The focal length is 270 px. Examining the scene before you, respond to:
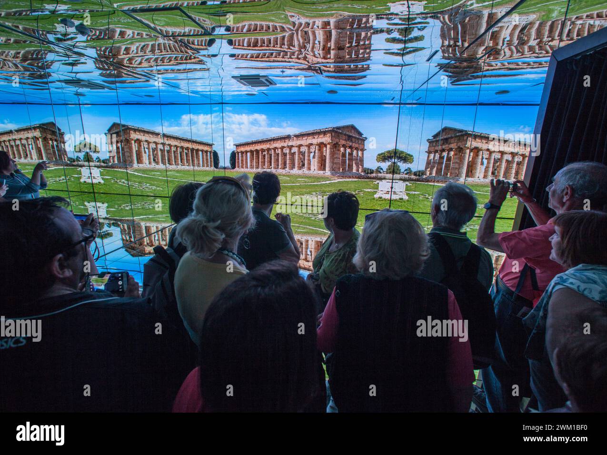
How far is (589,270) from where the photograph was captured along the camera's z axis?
32.6 inches

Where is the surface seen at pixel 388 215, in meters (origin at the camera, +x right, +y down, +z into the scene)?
(0.29, -0.04, 0.92)

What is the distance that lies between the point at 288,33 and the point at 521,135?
2.16m

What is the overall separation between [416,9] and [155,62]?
10.1 feet

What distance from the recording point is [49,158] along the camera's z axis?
7701 mm

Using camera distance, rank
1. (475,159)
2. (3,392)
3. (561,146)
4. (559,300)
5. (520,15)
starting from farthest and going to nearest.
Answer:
(475,159) → (520,15) → (561,146) → (559,300) → (3,392)

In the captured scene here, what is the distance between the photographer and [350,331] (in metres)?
0.81

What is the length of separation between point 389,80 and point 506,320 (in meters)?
3.62

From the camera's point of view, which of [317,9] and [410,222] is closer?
[410,222]

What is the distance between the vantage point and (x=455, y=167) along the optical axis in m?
4.58

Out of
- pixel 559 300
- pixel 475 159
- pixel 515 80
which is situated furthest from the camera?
pixel 475 159

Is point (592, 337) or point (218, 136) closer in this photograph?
point (592, 337)

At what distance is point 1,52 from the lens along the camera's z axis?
341 cm

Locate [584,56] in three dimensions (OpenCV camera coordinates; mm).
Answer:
(1501, -911, 1451)

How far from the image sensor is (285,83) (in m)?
4.07

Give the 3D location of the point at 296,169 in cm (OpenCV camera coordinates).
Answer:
(-13, -101, 472)

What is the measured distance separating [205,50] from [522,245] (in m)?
3.37

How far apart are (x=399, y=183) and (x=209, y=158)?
15.4ft

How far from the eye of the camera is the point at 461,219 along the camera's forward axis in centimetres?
117

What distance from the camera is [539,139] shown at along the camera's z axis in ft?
5.48

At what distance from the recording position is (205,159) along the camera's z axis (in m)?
6.48

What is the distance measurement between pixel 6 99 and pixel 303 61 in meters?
6.93

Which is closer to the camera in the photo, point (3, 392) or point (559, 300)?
point (3, 392)
